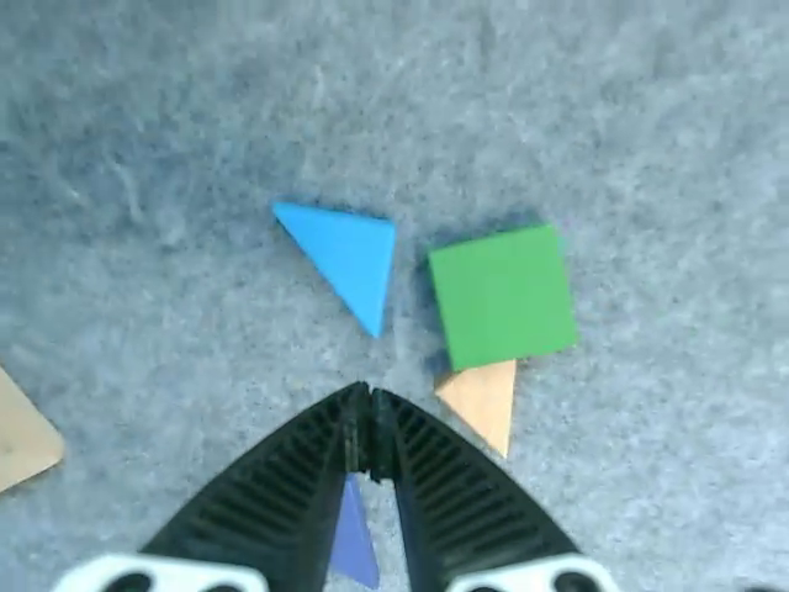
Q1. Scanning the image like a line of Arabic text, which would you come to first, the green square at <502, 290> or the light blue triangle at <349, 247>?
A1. the green square

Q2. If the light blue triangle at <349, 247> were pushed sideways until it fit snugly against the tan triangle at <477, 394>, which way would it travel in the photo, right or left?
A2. right

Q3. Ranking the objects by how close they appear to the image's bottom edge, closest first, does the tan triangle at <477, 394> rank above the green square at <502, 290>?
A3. yes

